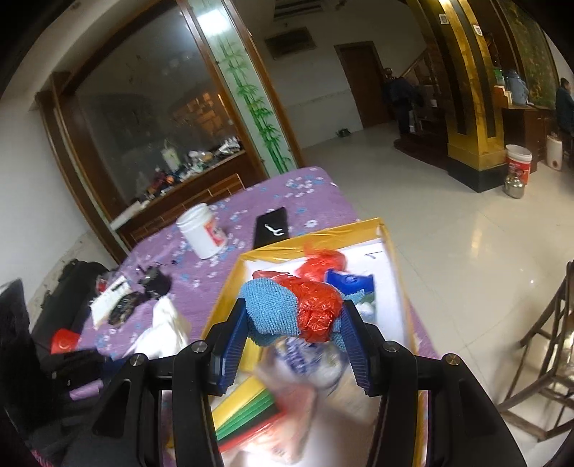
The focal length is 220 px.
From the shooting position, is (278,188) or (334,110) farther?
(334,110)

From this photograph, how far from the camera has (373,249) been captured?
0.294 m

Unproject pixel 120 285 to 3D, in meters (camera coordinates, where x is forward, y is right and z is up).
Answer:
(0.586, -0.577, -0.169)

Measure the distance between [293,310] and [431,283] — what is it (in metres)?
1.211

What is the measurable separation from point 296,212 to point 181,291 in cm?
30.6

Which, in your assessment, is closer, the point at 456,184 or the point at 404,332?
the point at 404,332

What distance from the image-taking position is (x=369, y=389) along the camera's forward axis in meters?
0.060

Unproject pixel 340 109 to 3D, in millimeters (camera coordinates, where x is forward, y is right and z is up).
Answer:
(4033, 1088, 2609)

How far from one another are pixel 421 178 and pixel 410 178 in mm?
116

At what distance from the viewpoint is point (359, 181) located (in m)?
2.289

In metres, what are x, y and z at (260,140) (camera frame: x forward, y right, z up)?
(1.342, -0.176, 0.605)

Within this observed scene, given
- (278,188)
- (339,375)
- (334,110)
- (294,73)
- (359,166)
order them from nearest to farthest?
1. (339,375)
2. (278,188)
3. (359,166)
4. (294,73)
5. (334,110)

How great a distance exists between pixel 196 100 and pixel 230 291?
1.360 m

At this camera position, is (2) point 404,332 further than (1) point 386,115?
No

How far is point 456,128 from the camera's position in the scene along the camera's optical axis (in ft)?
4.401

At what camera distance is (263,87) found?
1.164 m

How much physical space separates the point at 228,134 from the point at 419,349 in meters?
1.435

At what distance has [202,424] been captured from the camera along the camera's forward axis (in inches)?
1.58

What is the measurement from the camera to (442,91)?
125.7 centimetres

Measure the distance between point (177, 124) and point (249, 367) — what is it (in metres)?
1.522

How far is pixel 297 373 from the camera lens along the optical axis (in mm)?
173

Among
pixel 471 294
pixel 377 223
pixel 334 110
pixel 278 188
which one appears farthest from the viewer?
pixel 334 110

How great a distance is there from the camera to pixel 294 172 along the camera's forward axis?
755 millimetres
